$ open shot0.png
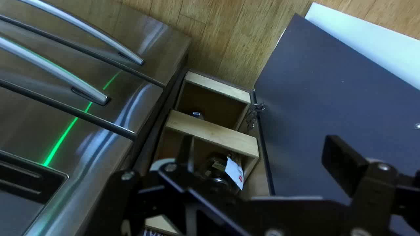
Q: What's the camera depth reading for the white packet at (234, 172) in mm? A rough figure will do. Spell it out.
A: Eight hundred two millimetres
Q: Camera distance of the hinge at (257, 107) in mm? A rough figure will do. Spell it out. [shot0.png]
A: Nine hundred sixty-six millimetres
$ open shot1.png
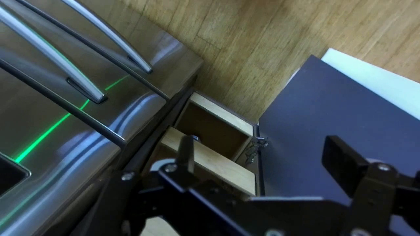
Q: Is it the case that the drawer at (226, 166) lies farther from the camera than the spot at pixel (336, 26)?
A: Nope
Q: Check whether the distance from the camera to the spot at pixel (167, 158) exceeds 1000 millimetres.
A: Nope
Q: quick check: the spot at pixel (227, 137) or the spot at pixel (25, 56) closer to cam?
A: The spot at pixel (25, 56)
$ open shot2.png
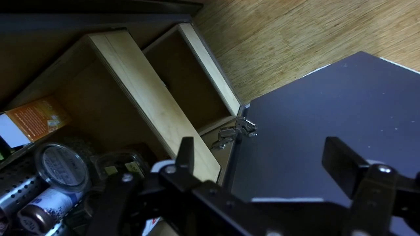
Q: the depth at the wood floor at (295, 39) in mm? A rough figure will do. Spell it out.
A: Eight hundred sixty-two millimetres
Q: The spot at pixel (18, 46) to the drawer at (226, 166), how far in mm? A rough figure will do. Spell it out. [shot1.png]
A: Five hundred eighty-one millimetres
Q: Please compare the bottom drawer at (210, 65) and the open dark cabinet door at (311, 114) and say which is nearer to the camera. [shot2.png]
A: The open dark cabinet door
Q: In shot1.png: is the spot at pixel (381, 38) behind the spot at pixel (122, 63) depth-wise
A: Yep
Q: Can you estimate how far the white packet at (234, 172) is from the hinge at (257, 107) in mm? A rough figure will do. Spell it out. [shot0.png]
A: Two hundred ninety-eight millimetres
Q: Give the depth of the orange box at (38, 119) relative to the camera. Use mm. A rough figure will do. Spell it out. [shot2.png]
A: Four hundred fifty-two millimetres
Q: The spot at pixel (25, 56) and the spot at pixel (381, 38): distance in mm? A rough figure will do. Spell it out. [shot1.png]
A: One thousand two hundred seventy-two millimetres
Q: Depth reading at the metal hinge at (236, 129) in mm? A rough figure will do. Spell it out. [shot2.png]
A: Six hundred fifteen millimetres
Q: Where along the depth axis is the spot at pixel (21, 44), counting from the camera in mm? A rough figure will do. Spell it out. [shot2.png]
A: Two hundred seventy-four millimetres
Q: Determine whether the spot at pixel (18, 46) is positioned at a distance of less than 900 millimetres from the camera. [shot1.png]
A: Yep
